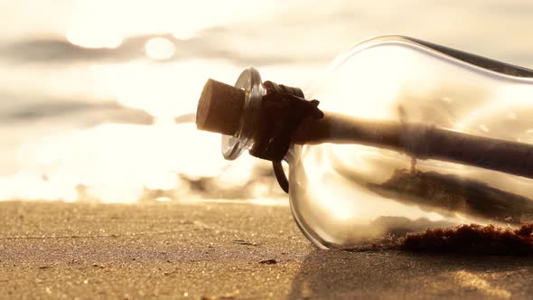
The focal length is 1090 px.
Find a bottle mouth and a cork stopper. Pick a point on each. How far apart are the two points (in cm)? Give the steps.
Bottle mouth: pixel (247, 115), depth ≈ 43.5 cm
Cork stopper: pixel (219, 107), depth ≈ 43.5 cm
Gap in the image plane ≈ 1.1 cm
Depth gap = 43.5 - 43.5 = 0.0 cm
Straight-line distance = sqrt(gap in the image plane^2 + depth gap^2) = sqrt(1.1^2 + 0.0^2) = 1.1 cm
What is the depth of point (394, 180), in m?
0.427
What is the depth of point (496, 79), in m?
0.459
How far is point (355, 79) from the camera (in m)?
0.445
